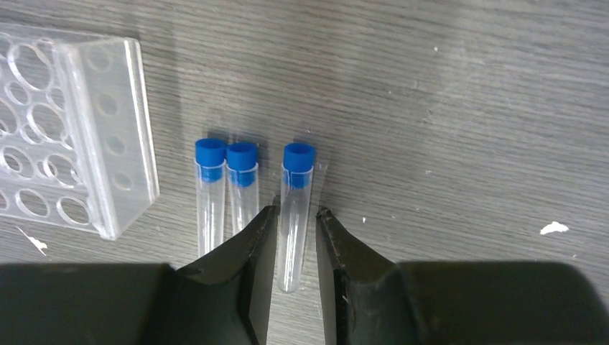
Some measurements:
The blue-capped tube at (299, 152) closer than 20 millimeters to the fingertips? Reply YES or NO. NO
